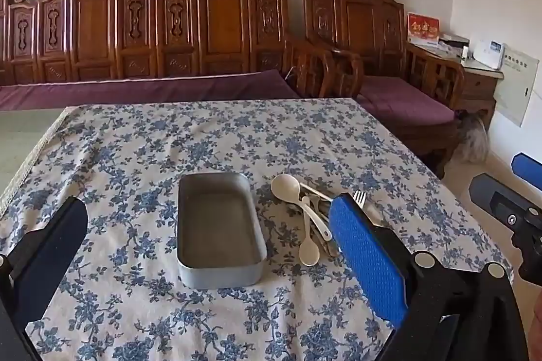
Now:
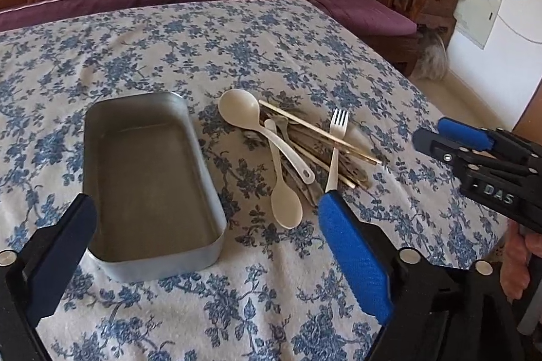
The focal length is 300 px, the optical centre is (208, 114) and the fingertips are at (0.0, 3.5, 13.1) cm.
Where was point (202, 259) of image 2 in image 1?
[248, 278]
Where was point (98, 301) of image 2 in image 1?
[174, 298]
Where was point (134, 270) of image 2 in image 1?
[205, 277]
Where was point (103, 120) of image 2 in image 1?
[189, 188]
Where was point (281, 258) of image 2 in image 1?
[301, 285]
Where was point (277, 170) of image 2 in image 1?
[306, 230]
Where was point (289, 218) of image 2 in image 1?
[310, 260]
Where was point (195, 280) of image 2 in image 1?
[242, 292]
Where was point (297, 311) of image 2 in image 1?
[307, 319]
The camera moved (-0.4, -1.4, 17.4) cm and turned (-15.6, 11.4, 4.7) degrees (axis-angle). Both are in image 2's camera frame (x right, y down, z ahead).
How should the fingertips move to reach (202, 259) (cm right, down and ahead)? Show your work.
In image 1: (248, 278)
Lens distortion: too large to triangulate
Depth ≈ 23.7 cm
Right of the camera ≈ -0.5 cm
Down from the camera ≈ 12.5 cm
From the fingertips = (right, down, depth) − fingertips = (-0.5, 12.5, 23.7) − (0.0, 3.5, 13.1) = (-0.5, 9.0, 10.6) cm
If I closed now, would that point be between the fingertips? no
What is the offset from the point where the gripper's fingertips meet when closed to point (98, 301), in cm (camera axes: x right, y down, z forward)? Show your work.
In image 1: (174, 298)
Lens distortion: large, but it has little effect on this depth
With the camera's turn undone = (174, 298) rotated by (15.6, -11.4, -4.7) degrees = (130, 208)
Shift in y = 208 − 301 = -93 px
Pixels from centre = 208 − 114 = 94 px
Depth = (focal length × move down − pixels from centre × move ahead) / shift = (300 × (-1.4) − 94 × 17.4) / (-93) = (-420 − 1635.6) / (-93) = -2055.6 / (-93) = 22.1 cm
Right of the camera ≈ -10.1 cm
Down from the camera ≈ 17.1 cm
From the fingertips = (right, down, depth) − fingertips = (-10.1, 17.1, 22.1) − (0.0, 3.5, 13.1) = (-10.1, 13.6, 9.0) cm
If I closed now, would that point be between the fingertips? no
